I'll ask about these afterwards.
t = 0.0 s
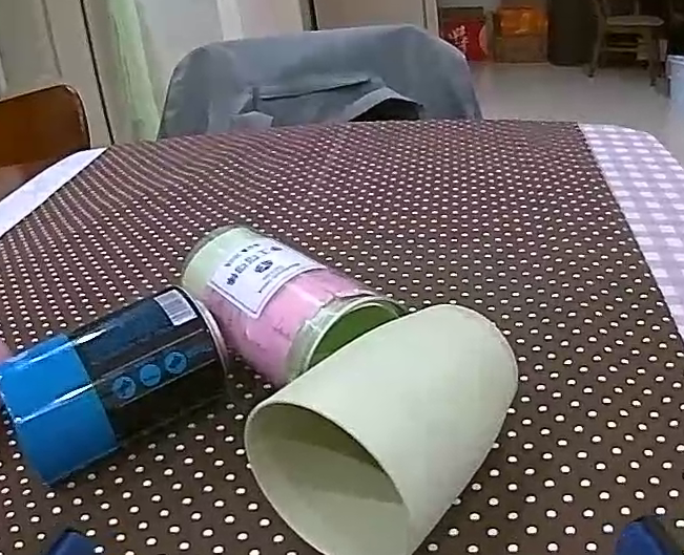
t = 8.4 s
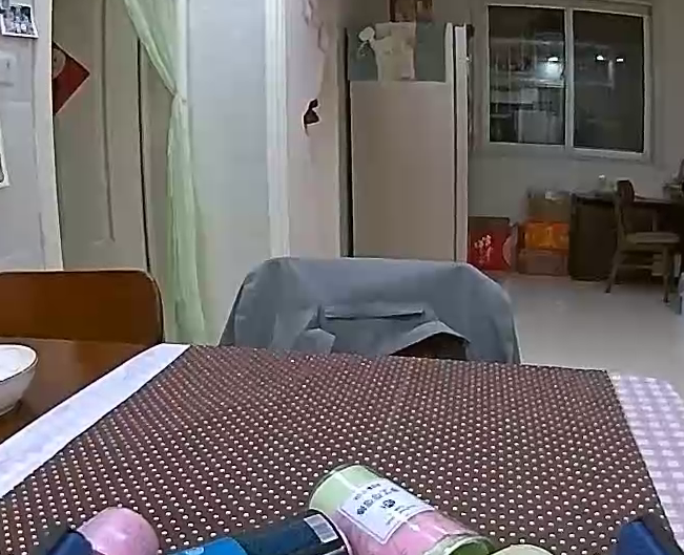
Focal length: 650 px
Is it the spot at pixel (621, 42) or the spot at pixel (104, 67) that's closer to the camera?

The spot at pixel (104, 67).

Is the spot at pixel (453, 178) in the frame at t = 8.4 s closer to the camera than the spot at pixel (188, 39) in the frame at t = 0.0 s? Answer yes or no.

No.

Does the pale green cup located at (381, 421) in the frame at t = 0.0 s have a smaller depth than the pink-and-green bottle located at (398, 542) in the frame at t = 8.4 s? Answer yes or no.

Yes.

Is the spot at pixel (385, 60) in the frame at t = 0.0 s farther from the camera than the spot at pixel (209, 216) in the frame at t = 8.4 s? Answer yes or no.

No.

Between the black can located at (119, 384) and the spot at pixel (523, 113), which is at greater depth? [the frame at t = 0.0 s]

The spot at pixel (523, 113).

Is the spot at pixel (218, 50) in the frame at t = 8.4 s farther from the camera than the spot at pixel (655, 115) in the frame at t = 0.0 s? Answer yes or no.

No.

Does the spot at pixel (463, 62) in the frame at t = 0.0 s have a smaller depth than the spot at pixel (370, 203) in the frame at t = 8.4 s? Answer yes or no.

Yes.

